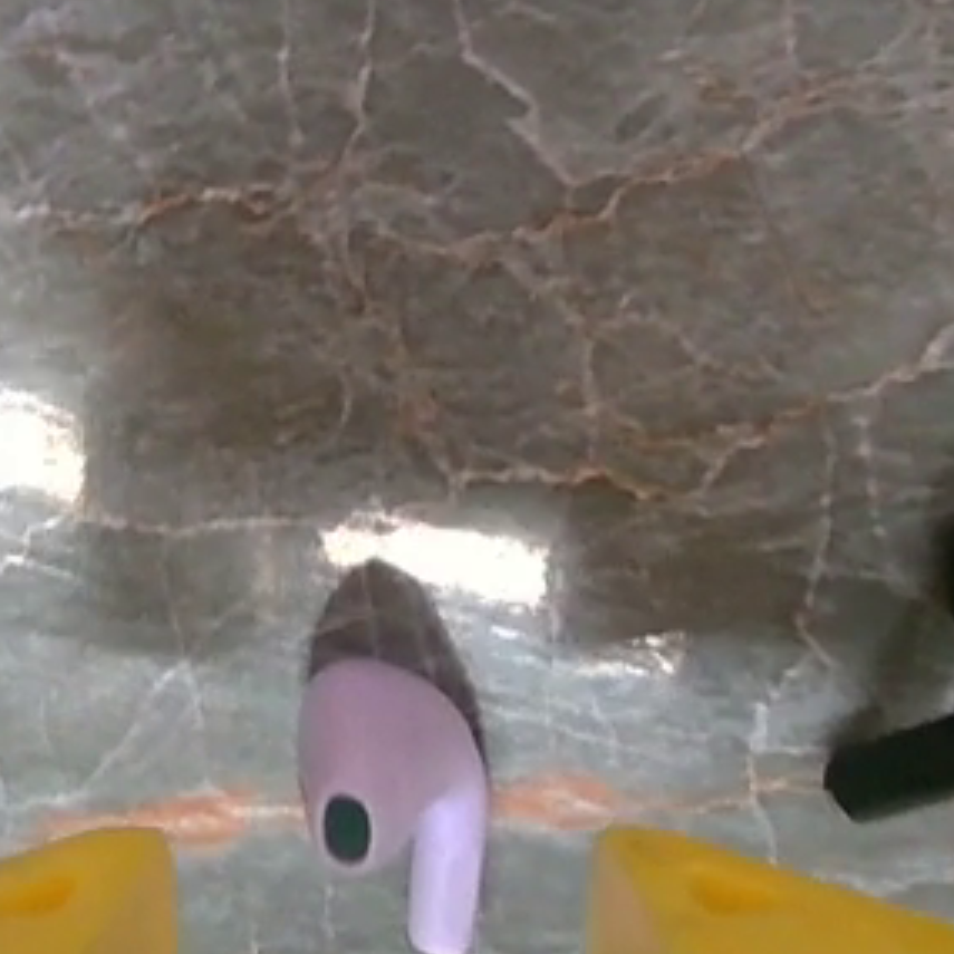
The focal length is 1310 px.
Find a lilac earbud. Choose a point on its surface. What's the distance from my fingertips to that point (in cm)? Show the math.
Where the fingertips would meet: at (383, 882), depth ≈ 9.3 cm
Lilac earbud: at (389, 754), depth ≈ 10.5 cm
Forward = object depth - fingertip depth = 10.5 - 9.3 = 1.2 cm
Right of the fingertips ≈ 0.1 cm
Down from the fingertips ≈ -0.6 cm
Distance = √(forward² + right² + down²) = √(1.2² + 0.1² + (-0.6)²) = 1.3 cm
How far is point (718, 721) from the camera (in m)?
0.110
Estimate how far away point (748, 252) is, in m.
0.095
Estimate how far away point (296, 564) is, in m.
0.106
